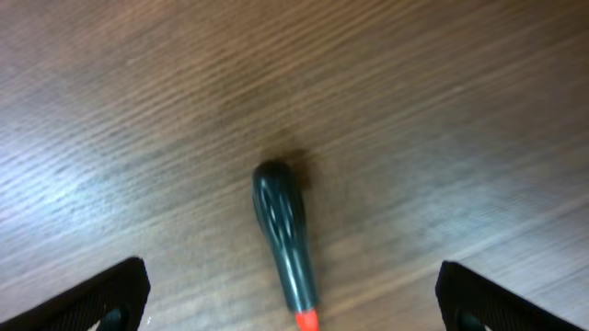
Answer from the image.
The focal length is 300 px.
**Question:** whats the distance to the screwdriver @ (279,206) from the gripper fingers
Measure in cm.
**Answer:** 4.5 cm

